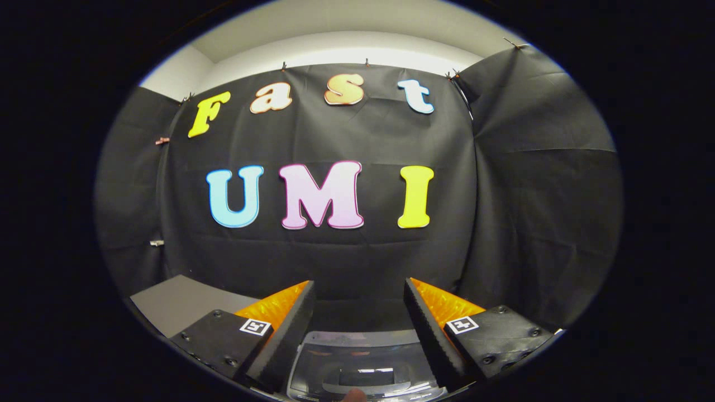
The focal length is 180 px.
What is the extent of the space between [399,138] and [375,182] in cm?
26.4

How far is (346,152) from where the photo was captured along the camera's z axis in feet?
2.426

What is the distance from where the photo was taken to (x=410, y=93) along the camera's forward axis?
741 millimetres

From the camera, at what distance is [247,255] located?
724 millimetres

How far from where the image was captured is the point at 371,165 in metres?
0.754

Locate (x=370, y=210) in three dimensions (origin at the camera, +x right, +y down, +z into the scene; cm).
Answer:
(4.2, 0.7, 76.7)

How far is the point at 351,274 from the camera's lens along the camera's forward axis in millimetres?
780

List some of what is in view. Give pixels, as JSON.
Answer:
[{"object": "white wall", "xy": [335, 47]}, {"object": "washing machine", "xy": [357, 340]}, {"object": "small pinkish blob", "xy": [354, 396]}, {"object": "small square marker tag", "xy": [255, 327]}]

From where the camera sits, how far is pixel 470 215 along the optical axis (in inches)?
31.66

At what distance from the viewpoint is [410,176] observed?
77.4 centimetres

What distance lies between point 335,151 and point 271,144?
0.299m

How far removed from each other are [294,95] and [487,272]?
1370 mm

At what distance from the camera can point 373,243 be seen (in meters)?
0.778

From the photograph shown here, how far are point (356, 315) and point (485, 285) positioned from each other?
27.19 inches

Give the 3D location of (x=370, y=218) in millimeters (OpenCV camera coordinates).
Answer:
(42, 47, 770)
